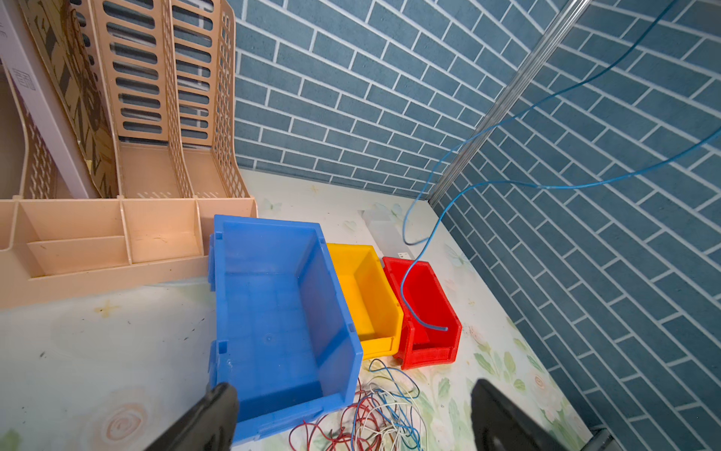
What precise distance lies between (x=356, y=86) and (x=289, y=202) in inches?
11.52

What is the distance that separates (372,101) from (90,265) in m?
0.589

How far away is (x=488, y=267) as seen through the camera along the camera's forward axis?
771 mm

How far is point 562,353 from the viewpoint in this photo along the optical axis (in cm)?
61.3

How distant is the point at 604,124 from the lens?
0.554 meters

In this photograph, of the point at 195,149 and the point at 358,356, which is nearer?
the point at 358,356

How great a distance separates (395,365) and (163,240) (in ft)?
1.316

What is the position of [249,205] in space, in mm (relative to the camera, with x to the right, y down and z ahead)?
(-163, -54, 402)

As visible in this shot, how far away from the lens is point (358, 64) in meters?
0.545

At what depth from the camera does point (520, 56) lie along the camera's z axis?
0.655 meters

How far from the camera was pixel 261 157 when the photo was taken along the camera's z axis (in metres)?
0.626

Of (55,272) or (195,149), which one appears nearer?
(55,272)

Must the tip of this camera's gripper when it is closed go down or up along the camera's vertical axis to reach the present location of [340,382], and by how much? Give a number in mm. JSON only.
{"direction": "down", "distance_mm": 96}

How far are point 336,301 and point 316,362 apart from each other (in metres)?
0.088

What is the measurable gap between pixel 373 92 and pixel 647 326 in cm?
72.9

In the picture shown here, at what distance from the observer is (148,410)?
0.270m

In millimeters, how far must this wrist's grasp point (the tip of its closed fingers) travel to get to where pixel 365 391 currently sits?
318

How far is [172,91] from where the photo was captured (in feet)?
1.373

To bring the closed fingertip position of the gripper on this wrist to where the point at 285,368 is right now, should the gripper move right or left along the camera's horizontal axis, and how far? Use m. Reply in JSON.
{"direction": "left", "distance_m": 0.081}

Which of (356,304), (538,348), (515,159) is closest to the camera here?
(356,304)

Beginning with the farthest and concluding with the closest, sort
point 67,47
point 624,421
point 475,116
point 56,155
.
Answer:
point 475,116
point 624,421
point 67,47
point 56,155

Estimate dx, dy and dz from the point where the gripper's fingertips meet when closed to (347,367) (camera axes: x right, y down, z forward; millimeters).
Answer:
(-6, 77, 179)

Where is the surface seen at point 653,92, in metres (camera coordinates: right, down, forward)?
(0.587, -0.273, 0.494)

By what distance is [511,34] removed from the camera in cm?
60.3

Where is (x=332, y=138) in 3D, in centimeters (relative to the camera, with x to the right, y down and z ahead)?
(-5.1, -24.9, 65.2)

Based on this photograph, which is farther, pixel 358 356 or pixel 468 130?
pixel 468 130

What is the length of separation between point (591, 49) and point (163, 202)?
0.898 metres
